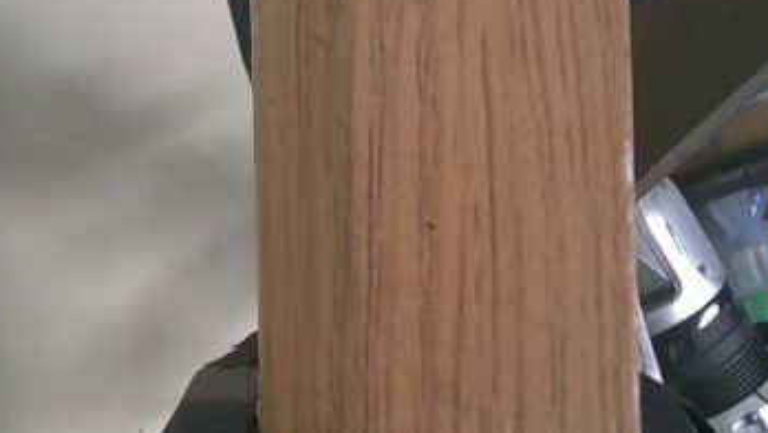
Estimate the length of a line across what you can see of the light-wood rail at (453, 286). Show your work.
Physical size: about 3.0 cm
Opposite edges: (261, 291), (631, 282)
Size in pixels = sqrt((631 - 261)^2 + (291 - 282)^2) = 370 px
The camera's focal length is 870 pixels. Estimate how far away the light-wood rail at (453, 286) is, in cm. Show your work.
Distance = focal length * physical size / size in pixels = 870 * 3.0 / 370 = 7.1 cm
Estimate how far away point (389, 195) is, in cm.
6.9
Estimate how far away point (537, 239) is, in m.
0.07
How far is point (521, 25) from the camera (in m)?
0.07
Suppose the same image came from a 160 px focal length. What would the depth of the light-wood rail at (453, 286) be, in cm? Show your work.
Distance = focal length * physical size / size in pixels = 160 * 3.0 / 370 = 1.3 cm
